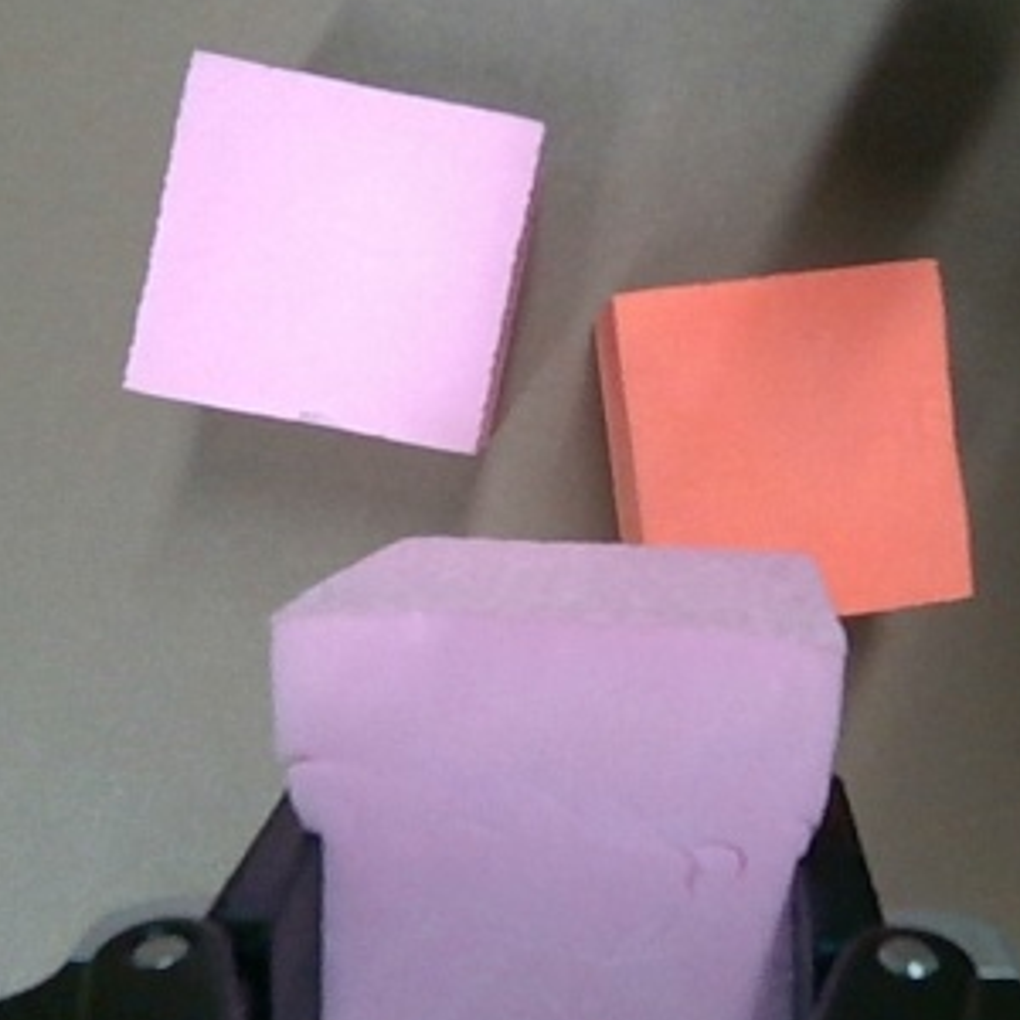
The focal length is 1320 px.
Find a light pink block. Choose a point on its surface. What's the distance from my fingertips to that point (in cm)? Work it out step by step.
Where the fingertips would meet: at (567, 880), depth: about 16.4 cm
Light pink block: at (559, 749), depth: about 13.3 cm
Ahead = object depth - fingertip depth = 13.3 - 16.4 = -3.1 cm
Right of the fingertips: about 0.1 cm
Down from the fingertips: about -2.5 cm
Straight-line distance = sqrt(ahead^2 + right^2 + down^2) = sqrt((-3.1)^2 + 0.1^2 + (-2.5)^2) = 4.0 cm
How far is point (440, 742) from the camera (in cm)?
13.4
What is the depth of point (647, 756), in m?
0.13
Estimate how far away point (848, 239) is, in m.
0.30
